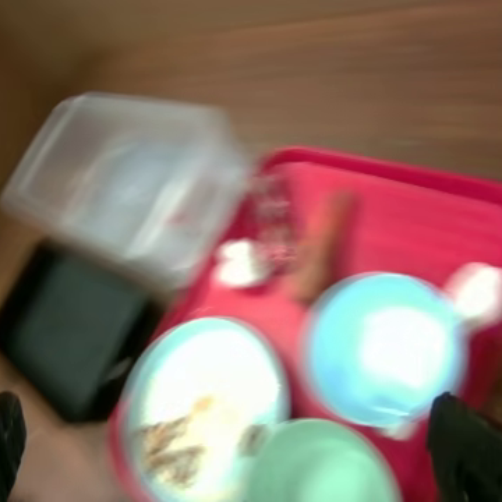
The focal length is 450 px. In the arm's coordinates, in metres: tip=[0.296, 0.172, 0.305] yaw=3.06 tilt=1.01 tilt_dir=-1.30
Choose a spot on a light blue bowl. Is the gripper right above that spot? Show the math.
Light blue bowl: pixel (386, 343)
Spot straight below the gripper: (428, 472)
Error right in the picture ≈ -0.015 m
Error up in the picture ≈ 0.098 m
Picture right, in the arm's axes = (cos(yaw), sin(yaw)) = (cos(3.06), sin(3.06)) = (-0.997, 0.082)
Picture up, in the arm's axes = (-sin(yaw), cos(yaw)) = (-0.082, -0.997)
Move = error right × picture right + error up × picture up = -0.015 × (-0.997, 0.082) + 0.098 × (-0.082, -0.997) = (0.007, -0.099) m
Target = tip + move = (0.296, 0.172) + (0.007, -0.099) = (0.303, 0.073) m
Length of the move = √(0.007² + (-0.099)²) = 0.099 m
Lined up (within 0.02 m)? 0.099 ≥ 0.02, so no
